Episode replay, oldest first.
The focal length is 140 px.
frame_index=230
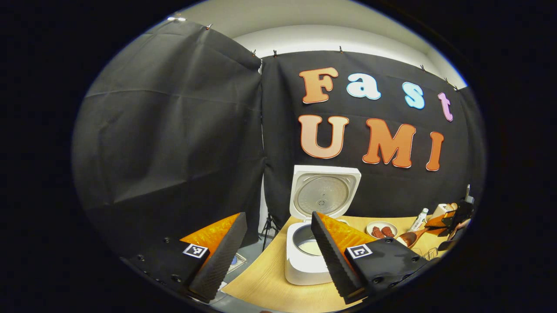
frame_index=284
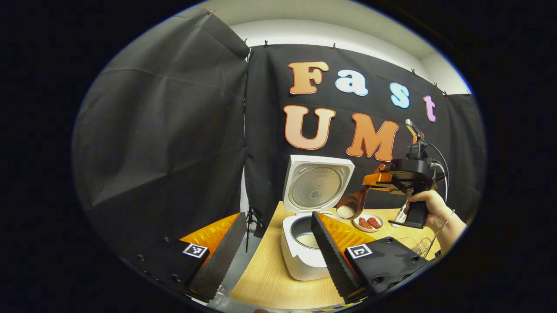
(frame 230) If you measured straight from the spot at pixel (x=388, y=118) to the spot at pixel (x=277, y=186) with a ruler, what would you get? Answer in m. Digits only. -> 1.009
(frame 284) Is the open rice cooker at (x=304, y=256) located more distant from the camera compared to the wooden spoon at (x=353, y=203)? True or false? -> false
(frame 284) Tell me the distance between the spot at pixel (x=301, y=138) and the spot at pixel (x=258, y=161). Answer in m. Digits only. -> 0.374
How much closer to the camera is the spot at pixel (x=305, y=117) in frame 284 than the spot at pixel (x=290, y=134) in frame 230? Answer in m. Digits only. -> 0.134
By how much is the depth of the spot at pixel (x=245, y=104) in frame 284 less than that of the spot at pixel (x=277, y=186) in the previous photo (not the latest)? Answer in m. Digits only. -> 0.177
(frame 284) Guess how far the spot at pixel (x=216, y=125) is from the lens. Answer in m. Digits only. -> 0.664
